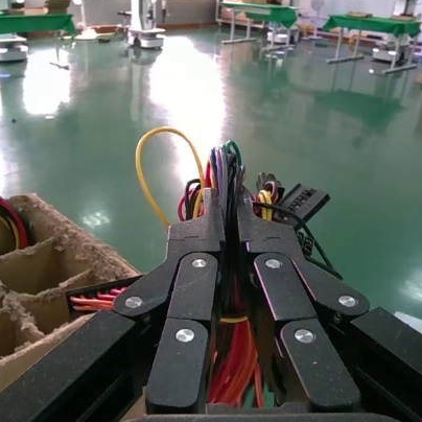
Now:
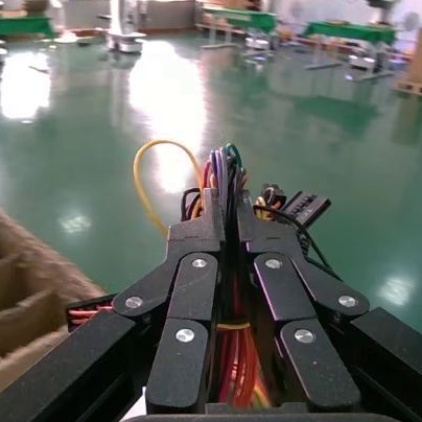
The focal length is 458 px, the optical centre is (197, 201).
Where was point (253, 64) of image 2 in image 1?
[273, 58]
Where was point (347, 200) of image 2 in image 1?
[366, 194]
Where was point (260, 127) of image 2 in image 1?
[281, 122]
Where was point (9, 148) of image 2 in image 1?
[33, 143]
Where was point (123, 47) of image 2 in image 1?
[143, 43]
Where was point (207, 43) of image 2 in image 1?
[227, 38]
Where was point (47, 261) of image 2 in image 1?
[85, 243]
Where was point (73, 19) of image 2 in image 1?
[94, 16]
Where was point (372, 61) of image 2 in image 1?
[395, 53]
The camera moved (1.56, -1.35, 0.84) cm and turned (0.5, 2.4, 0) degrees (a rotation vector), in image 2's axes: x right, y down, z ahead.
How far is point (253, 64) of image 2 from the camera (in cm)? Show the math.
Match in image 1: (273, 58)
Lens distortion: small
Corrected for the turn = (273, 58) rotated by (-0.5, -2.4, 0) degrees = (253, 63)
Disparity in y = 63 - 64 = -1 px, too small to triangulate
Depth ~ 783.1 cm
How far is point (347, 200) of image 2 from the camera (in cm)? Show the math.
Match in image 1: (366, 194)
Lens distortion: small
Corrected for the turn = (366, 194) rotated by (-0.5, -2.4, 0) degrees = (345, 198)
Disparity in x = 345 - 347 = -2 px, too small to triangulate
Depth ~ 321.9 cm
